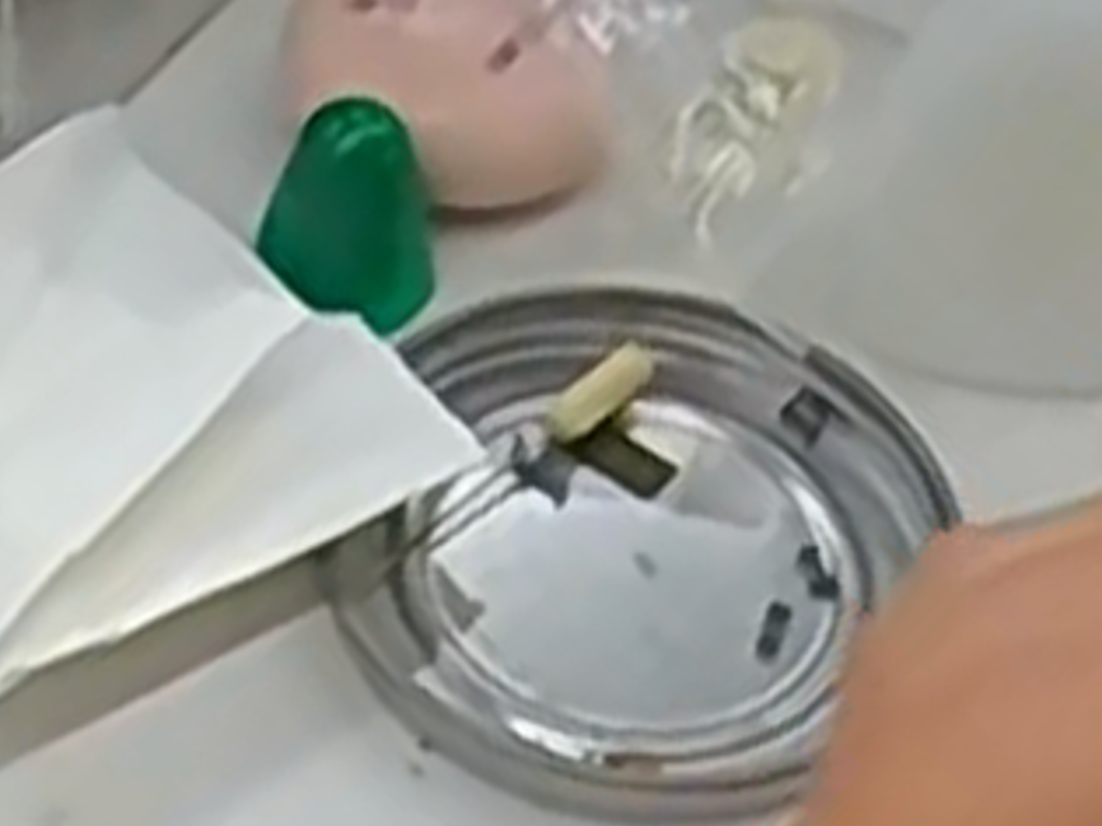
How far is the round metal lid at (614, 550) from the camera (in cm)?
34.7
